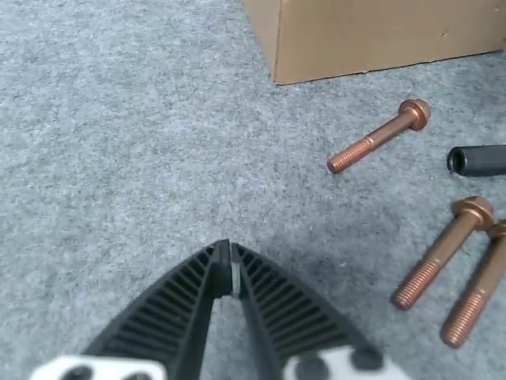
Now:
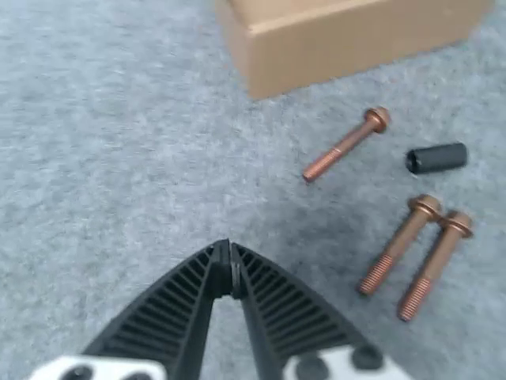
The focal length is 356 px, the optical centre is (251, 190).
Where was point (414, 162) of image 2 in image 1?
[459, 161]
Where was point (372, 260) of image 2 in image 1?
[409, 267]
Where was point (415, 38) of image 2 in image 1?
[457, 37]
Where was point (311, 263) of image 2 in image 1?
[335, 264]
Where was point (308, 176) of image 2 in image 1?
[335, 164]
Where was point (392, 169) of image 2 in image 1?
[431, 168]
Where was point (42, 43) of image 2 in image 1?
[56, 11]
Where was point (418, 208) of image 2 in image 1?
[465, 211]
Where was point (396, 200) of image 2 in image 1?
[437, 203]
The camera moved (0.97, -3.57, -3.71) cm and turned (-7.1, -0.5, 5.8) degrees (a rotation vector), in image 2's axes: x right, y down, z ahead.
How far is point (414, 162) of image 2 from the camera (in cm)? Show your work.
In image 1: (459, 161)
Lens distortion: small
With the camera's turn undone = (459, 161) rotated by (7.1, 0.5, -5.8) degrees = (461, 94)
Parallax in y = 94 - 162 = -68 px
Pixels from centre = 94 - 190 = -96 px
Depth = (focal length · move down - pixels from centre · move ahead) / parallax = (356 · (-3.57) - (-96) · (-3.71)) / (-68) = (-1270.92 - 356.16) / (-68) = -1627.08 / (-68) = 23.9 cm
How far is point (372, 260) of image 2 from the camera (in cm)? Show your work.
In image 1: (409, 267)
Lens distortion: small
With the camera's turn undone = (409, 267) rotated by (7.1, 0.5, -5.8) degrees = (415, 206)
Parallax in y = 206 - 260 = -54 px
Pixels from centre = 206 - 190 = 16 px
Depth = (focal length · move down - pixels from centre · move ahead) / parallax = (356 · (-3.57) - 16 · (-3.71)) / (-54) = (-1270.92 - (-59.36)) / (-54) = -1211.56 / (-54) = 22.4 cm
